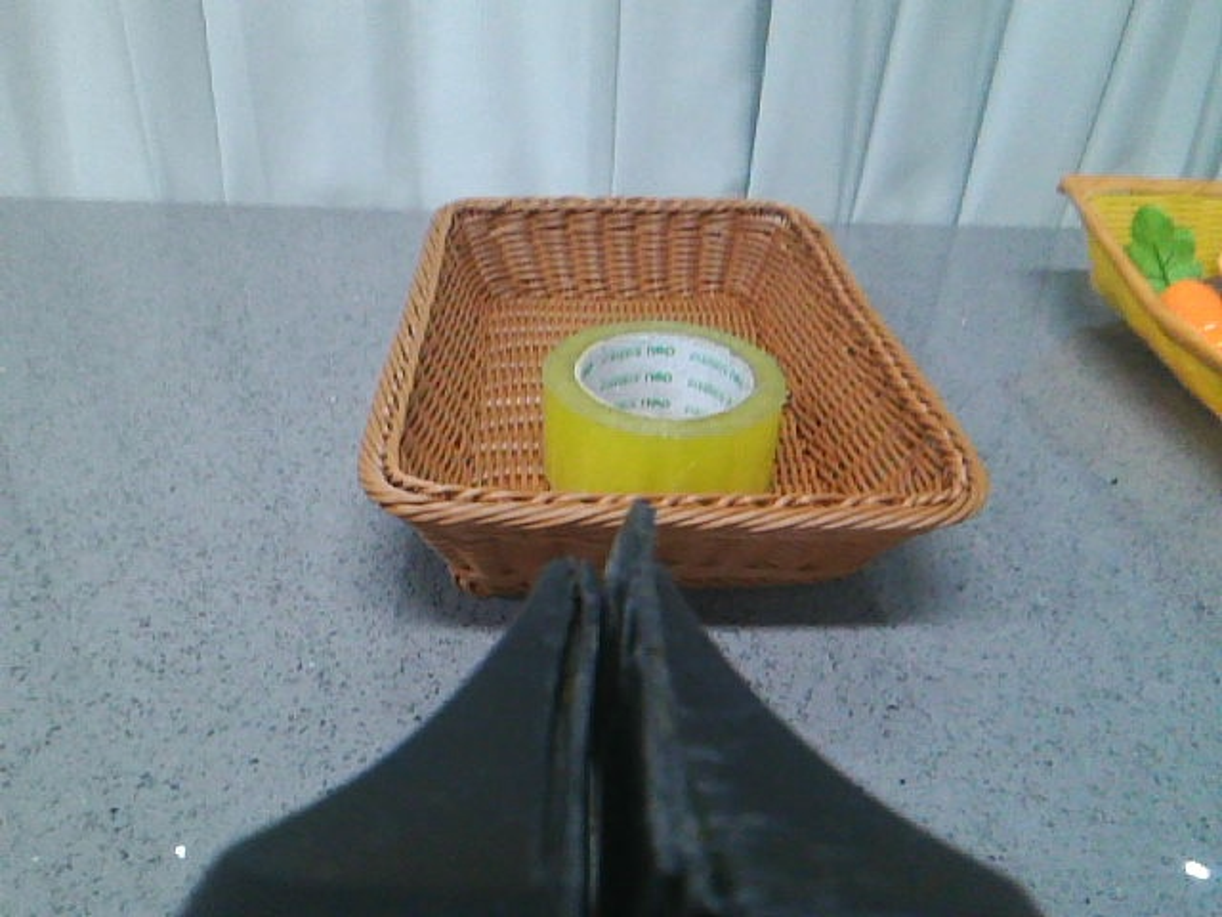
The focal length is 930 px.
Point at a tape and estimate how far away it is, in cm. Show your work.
Position in the image: (652, 440)
Edge pixels: (545, 406), (781, 406)
Size in the image = 781 − 545 = 236 px
Physical size ≈ 10.2 cm
Distance = focal length × physical size ÷ size in the image = 930 × 10.2 ÷ 236 = 40.2 cm
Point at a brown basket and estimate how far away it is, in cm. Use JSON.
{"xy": [881, 469], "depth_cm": 41.8}
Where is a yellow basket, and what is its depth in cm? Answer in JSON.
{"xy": [1104, 199], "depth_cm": 65.5}
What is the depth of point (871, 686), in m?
0.353
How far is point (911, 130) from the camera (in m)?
0.775
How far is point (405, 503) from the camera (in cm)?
32.7
